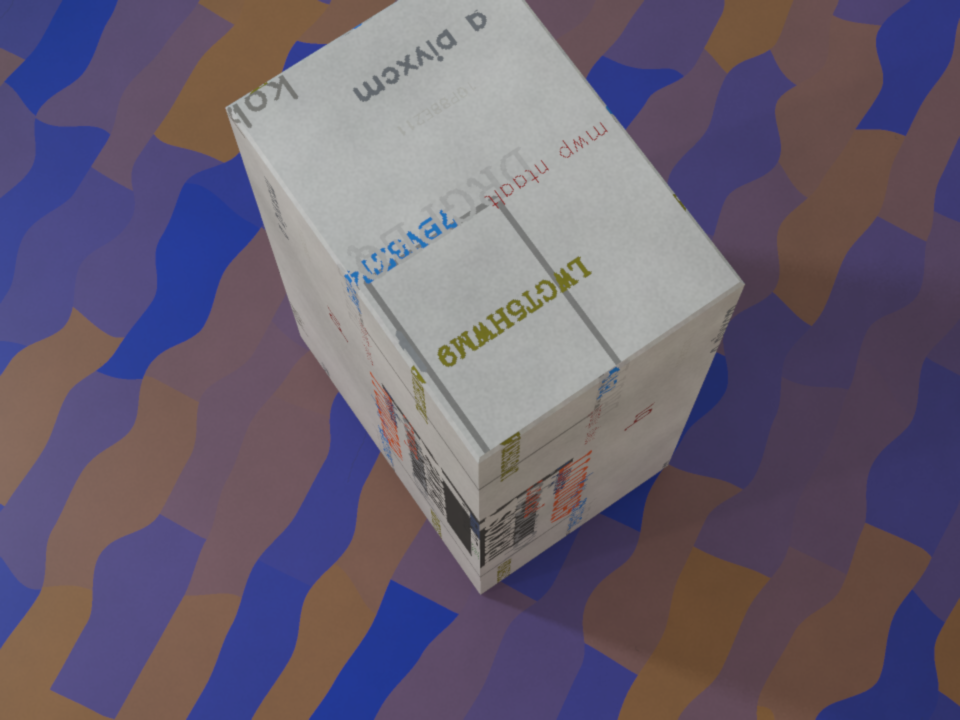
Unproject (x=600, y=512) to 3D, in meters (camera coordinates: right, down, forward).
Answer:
(0.033, 0.042, 0.497)

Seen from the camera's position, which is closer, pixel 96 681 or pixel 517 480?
pixel 517 480

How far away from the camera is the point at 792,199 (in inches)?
20.60

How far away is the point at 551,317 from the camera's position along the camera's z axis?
348 millimetres

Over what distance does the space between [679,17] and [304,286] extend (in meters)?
0.175

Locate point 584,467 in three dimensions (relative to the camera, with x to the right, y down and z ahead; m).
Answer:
(0.024, 0.025, 0.418)

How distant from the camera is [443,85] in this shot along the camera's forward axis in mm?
362

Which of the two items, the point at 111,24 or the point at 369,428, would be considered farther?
the point at 111,24

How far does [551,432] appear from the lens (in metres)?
0.358

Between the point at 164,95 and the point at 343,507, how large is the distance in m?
0.137

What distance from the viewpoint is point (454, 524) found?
44.2 cm

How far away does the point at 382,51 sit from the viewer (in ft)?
1.196

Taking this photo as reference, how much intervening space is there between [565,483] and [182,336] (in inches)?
5.66

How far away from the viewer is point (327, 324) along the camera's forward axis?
0.431 m

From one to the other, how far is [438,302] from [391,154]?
33 millimetres

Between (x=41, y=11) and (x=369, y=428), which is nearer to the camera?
(x=369, y=428)

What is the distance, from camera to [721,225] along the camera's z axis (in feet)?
1.709
